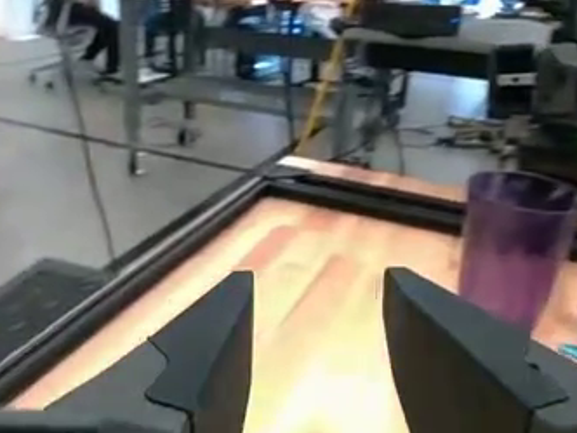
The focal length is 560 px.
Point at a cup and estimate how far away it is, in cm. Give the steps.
Position in the image: (513, 247)
Edges: (462, 232), (562, 262)
Span in the image = sqrt((562 - 462)^2 + (262 - 232)^2) = 104 px
Physical span: about 7.7 cm
Depth = focal length * physical span / span in the image = 560 * 7.7 / 104 = 41.5 cm
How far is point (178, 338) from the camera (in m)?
0.075
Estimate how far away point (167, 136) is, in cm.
369.1
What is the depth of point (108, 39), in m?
4.717
